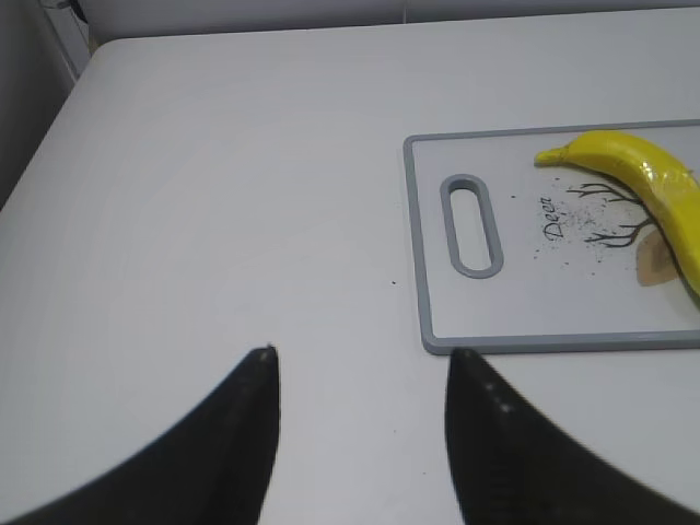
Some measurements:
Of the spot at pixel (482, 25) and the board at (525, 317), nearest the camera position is the board at (525, 317).
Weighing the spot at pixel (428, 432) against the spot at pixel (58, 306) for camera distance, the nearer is the spot at pixel (428, 432).
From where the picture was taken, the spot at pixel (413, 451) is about 33 cm away.
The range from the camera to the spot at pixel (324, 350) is 38 cm.
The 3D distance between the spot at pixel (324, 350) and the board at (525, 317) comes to 14 cm.
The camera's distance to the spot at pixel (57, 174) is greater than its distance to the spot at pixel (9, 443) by 17 cm.
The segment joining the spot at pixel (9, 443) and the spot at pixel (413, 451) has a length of 26 cm.
